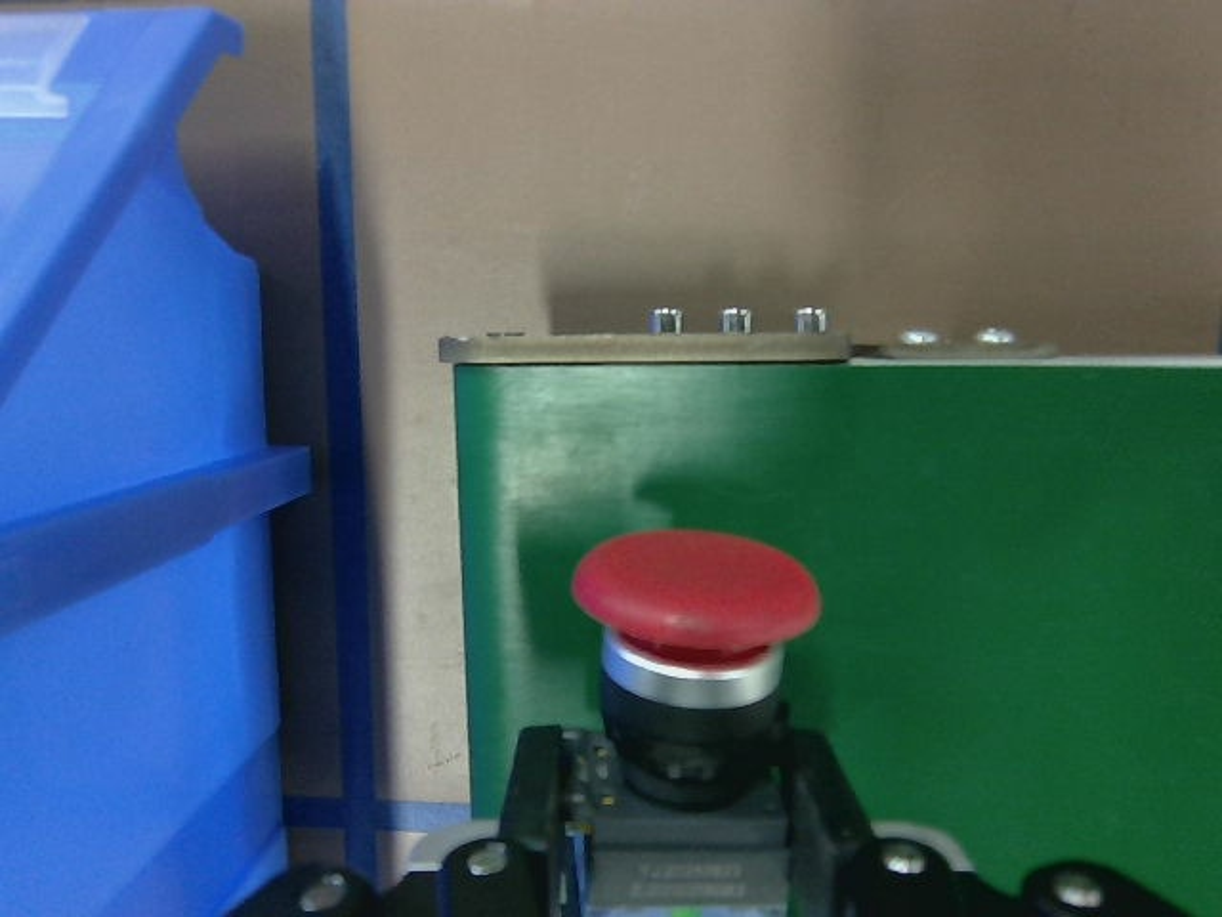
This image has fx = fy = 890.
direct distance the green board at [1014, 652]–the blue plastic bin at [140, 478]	18.2 cm
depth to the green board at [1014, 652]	17.9 cm
